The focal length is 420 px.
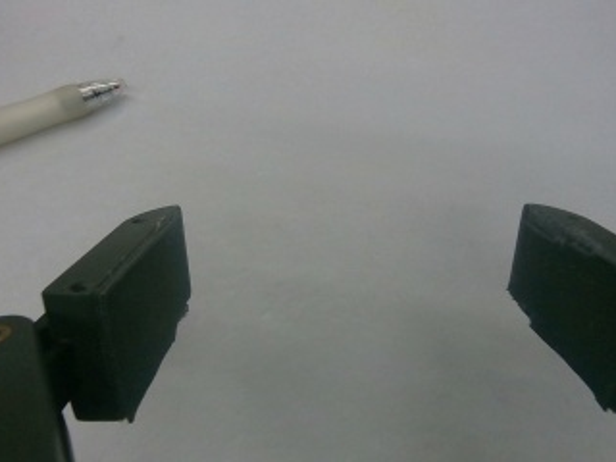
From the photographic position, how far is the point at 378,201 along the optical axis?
142 millimetres

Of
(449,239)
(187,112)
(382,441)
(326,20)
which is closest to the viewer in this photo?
(382,441)

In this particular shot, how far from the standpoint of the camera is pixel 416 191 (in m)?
0.143

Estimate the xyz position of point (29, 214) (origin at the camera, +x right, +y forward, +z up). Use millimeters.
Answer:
(-92, 141, 5)

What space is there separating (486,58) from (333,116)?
7.3cm

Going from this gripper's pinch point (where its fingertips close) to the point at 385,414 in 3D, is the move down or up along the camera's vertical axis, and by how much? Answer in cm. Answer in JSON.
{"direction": "down", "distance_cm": 4.2}

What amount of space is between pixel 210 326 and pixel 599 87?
17.6 cm

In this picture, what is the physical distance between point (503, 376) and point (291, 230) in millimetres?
76

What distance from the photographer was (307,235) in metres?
0.136

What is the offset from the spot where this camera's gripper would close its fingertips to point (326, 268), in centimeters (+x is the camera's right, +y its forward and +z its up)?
(-0.7, 1.8, -0.5)

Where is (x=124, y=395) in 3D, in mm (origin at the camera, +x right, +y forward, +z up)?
(-30, 69, -27)

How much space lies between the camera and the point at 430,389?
0.370ft

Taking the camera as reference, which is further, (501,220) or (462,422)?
(501,220)

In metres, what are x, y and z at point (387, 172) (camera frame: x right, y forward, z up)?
(0.028, 0.147, 0.021)

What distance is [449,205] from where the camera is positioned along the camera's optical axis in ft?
0.461

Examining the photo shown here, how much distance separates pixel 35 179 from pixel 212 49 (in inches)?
3.41

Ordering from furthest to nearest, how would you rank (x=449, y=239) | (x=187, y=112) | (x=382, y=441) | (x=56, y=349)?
1. (x=187, y=112)
2. (x=449, y=239)
3. (x=382, y=441)
4. (x=56, y=349)

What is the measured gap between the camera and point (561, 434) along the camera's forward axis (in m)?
0.107

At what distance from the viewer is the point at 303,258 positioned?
0.433 ft

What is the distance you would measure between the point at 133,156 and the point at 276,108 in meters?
0.055

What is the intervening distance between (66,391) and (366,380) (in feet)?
0.243

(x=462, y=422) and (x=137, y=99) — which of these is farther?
(x=137, y=99)

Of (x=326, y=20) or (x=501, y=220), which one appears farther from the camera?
(x=326, y=20)

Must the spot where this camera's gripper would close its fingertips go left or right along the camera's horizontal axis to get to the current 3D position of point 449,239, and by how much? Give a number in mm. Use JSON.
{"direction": "right", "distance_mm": 34}

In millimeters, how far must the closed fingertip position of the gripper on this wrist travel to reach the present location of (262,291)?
32

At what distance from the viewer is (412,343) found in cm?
11.9

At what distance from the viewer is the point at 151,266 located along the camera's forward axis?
7.9cm
